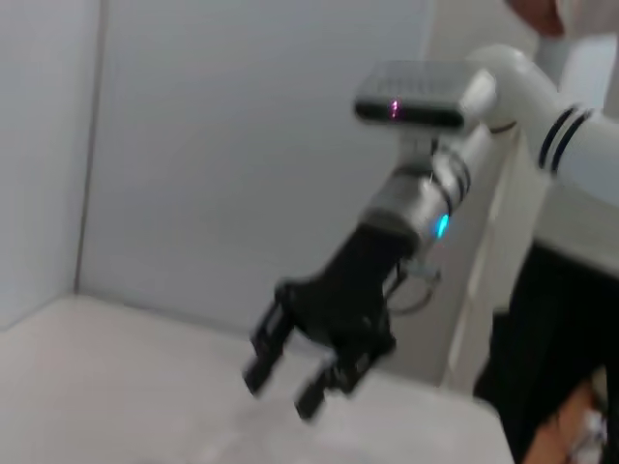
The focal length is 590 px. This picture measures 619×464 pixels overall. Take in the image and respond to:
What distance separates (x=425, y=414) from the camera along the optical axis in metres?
0.745

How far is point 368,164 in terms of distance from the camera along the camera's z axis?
29.08 inches

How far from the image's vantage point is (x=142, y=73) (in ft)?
2.453

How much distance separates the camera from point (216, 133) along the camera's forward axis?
0.754 m

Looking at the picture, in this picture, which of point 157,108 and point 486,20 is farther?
point 486,20

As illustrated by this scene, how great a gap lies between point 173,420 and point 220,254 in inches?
9.74

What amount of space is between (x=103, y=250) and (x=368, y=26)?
1.500ft

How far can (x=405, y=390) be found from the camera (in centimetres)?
79.9

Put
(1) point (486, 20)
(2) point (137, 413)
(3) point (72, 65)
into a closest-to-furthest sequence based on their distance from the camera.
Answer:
(2) point (137, 413)
(3) point (72, 65)
(1) point (486, 20)

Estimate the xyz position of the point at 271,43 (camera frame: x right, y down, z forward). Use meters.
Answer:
(-0.039, -0.232, 0.717)

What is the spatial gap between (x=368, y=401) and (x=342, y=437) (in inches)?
4.00

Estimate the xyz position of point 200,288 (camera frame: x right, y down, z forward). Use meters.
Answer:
(-0.140, 0.074, 0.806)

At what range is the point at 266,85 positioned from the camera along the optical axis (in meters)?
0.731

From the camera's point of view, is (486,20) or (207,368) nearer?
(207,368)

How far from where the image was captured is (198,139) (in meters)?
0.758

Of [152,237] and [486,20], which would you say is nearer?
[152,237]

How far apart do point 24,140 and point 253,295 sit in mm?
336

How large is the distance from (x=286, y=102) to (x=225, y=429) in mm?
390

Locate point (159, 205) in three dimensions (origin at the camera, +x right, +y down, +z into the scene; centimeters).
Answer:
(-19.2, -3.9, 78.7)

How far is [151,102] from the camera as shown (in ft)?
2.477

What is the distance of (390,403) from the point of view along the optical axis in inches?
29.46

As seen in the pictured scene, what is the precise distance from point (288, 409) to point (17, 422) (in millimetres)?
281

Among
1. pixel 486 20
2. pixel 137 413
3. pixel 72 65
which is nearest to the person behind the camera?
pixel 137 413
